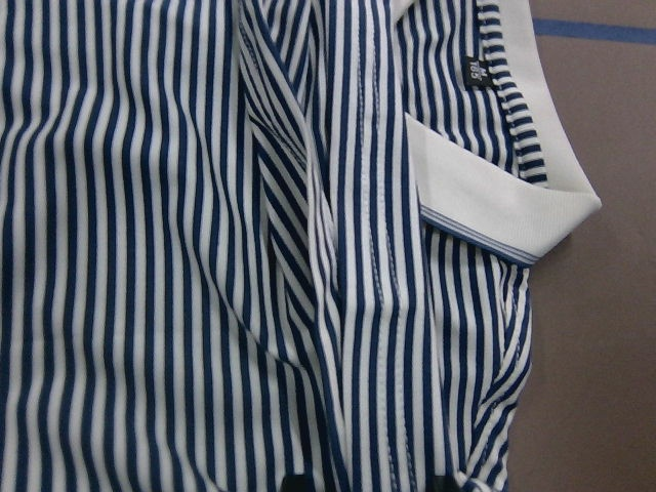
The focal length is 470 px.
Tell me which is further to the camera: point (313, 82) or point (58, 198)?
point (313, 82)

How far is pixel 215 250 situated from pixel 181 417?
58 mm

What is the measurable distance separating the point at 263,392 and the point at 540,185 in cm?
14.6

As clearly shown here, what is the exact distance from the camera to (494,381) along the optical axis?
183 millimetres

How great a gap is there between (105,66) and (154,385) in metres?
0.122

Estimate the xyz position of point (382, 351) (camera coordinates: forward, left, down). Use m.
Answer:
(0.162, -0.018, 0.036)

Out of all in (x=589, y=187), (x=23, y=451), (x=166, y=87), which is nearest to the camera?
(x=23, y=451)

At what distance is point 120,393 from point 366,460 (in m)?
0.084

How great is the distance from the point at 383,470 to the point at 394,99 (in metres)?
0.137

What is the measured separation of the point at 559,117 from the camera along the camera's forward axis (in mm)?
232

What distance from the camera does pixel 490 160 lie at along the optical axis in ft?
0.688

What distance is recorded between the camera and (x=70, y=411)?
150mm

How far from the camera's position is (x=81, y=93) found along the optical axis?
0.582 ft

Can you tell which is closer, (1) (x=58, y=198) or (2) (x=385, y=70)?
(1) (x=58, y=198)

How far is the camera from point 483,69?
0.221 m

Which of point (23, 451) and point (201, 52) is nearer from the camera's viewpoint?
point (23, 451)

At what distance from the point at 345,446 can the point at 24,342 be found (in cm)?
11.0

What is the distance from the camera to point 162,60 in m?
0.187

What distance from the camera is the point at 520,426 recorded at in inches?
7.38

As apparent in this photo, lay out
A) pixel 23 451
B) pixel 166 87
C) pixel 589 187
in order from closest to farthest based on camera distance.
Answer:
1. pixel 23 451
2. pixel 166 87
3. pixel 589 187

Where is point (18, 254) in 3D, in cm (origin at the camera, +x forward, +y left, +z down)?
(15.7, 10.3, 0.3)

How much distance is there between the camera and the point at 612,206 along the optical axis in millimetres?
226

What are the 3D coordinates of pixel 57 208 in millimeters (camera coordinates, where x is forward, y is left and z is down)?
(164, 94, -12)
